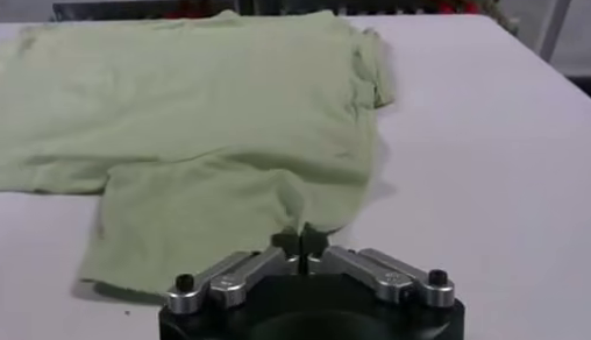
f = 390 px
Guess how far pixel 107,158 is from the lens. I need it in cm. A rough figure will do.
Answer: about 32 centimeters
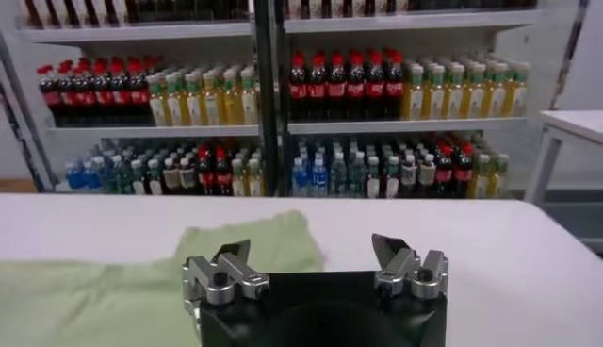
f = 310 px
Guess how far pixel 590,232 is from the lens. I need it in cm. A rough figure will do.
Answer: about 177 centimeters
